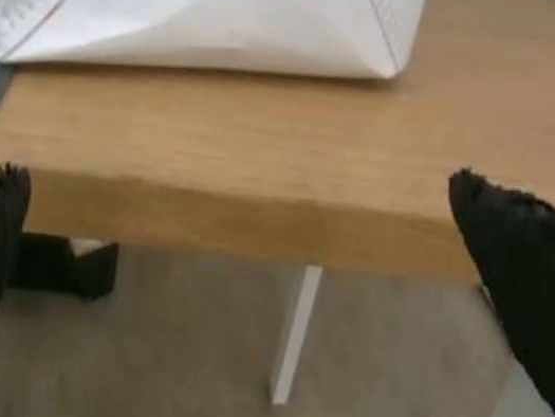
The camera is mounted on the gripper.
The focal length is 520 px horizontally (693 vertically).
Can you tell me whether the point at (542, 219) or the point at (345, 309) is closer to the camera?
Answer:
point at (542, 219)
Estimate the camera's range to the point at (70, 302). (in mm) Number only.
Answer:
1188
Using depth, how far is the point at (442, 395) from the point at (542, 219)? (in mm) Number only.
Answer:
1298
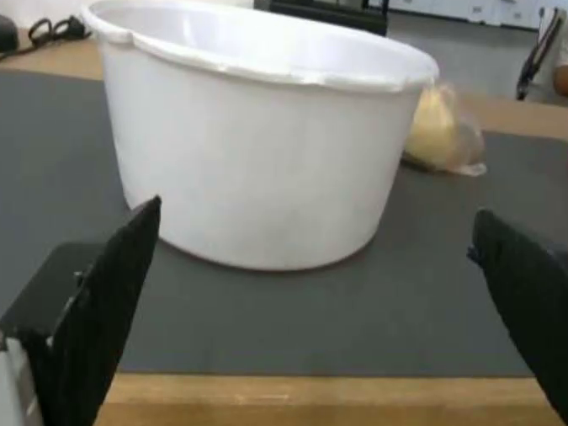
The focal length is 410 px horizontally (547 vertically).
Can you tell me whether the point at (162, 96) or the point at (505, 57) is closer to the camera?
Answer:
point at (162, 96)
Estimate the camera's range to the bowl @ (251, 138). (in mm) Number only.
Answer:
189
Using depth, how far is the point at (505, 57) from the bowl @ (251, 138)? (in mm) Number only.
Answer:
3590
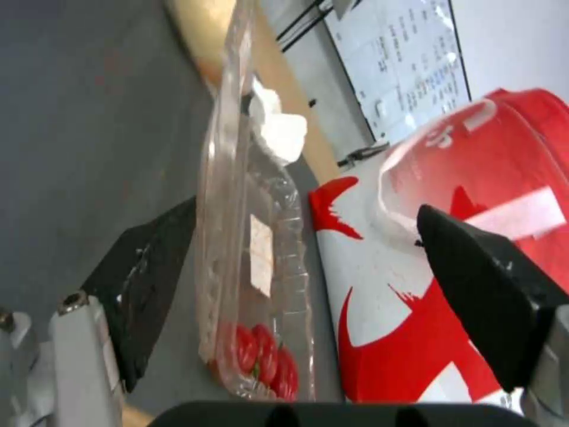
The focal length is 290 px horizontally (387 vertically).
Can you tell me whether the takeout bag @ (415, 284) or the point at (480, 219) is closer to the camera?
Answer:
point at (480, 219)
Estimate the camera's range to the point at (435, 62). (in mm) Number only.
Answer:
2779
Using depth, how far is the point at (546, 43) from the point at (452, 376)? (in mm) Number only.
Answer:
3645
